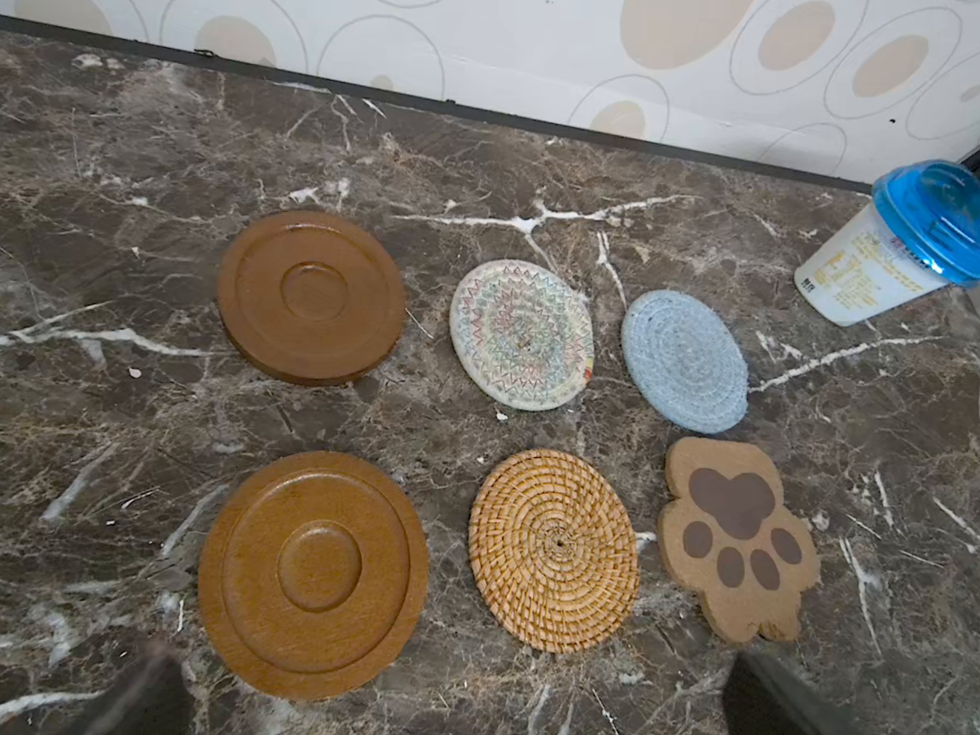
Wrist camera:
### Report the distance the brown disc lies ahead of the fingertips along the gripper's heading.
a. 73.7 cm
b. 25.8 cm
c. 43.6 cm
b

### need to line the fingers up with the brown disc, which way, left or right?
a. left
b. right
a

